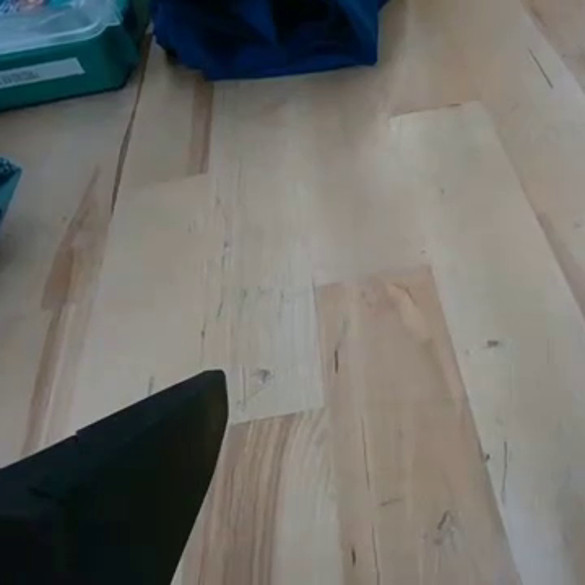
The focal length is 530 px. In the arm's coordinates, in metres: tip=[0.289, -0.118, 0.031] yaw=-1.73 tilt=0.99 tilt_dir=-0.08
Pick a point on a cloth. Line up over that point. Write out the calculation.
Cloth: pixel (231, 38)
Spot straight below the gripper: (426, 469)
Error right in the image ≈ -0.089 m
Error up in the image ≈ 0.227 m
Image right, in the arm's axes = (cos(yaw), sin(yaw)) = (cos(-1.73), sin(-1.73)) = (-0.159, -0.987)
Image up, in the arm's axes = (-sin(yaw), cos(yaw)) = (0.987, -0.159)
Move = error right × image right + error up × image up = -0.089 × (-0.159, -0.987) + 0.227 × (0.987, -0.159) = (0.238, 0.052) m
Target = tip + move = (0.289, -0.118) + (0.238, 0.052) = (0.527, -0.066) m
Distance to move = √(0.238² + 0.052²) = 0.244 m
Lined up before moving (within 0.02 m)? 0.244 ≥ 0.02, so no
